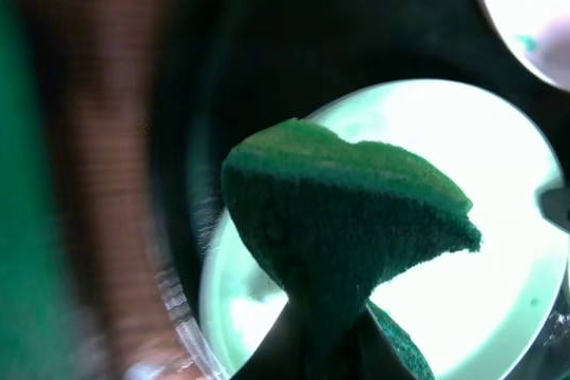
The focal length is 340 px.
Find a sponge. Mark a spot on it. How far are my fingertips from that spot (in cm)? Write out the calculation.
Where the fingertips would meet: at (322, 311), depth ≈ 9.5 cm
Sponge: at (347, 211), depth ≈ 7.2 cm
Ahead = object depth − fingertip depth = 7.2 − 9.5 = -2.3 cm
Right of the fingertips ≈ 0.6 cm
Down from the fingertips ≈ -2.9 cm
Total distance = √(ahead² + right² + down²) = √((-2.3)² + 0.6² + (-2.9)²) = 3.7 cm
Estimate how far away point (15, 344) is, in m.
0.140
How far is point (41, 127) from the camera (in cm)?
12.5
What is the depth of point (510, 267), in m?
0.200
